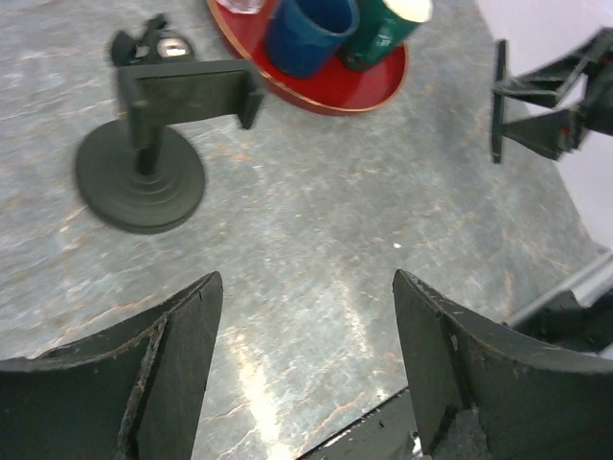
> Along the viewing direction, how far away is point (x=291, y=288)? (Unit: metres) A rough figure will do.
0.38 metres.
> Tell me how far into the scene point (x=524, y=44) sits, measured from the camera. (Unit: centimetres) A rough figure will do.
74 centimetres.
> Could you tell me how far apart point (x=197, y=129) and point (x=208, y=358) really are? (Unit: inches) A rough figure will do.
12 inches.
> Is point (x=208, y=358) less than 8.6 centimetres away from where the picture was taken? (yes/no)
No.
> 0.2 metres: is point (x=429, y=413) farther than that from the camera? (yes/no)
No.
